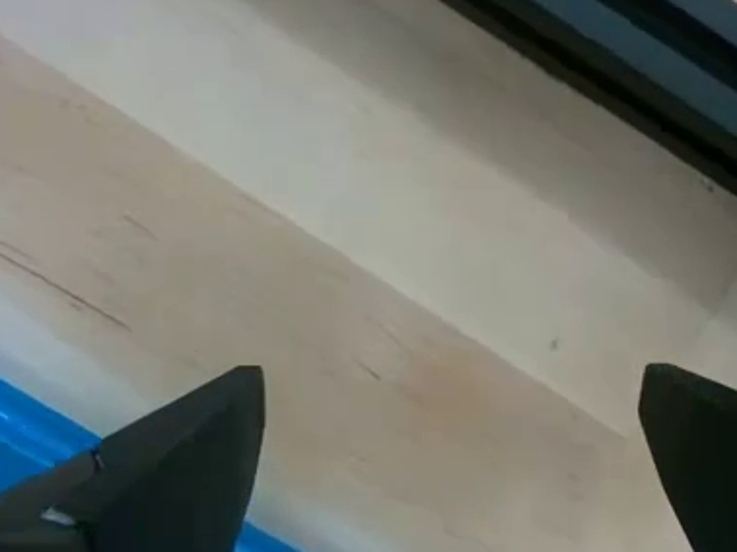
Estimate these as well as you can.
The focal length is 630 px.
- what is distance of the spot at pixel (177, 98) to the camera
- 5.1in.
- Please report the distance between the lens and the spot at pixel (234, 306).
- 5.0in.
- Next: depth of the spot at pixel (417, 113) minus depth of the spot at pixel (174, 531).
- 2.1in.
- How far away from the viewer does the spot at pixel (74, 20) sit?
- 5.1in.
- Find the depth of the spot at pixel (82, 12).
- 5.1in.
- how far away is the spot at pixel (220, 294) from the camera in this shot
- 5.0in.
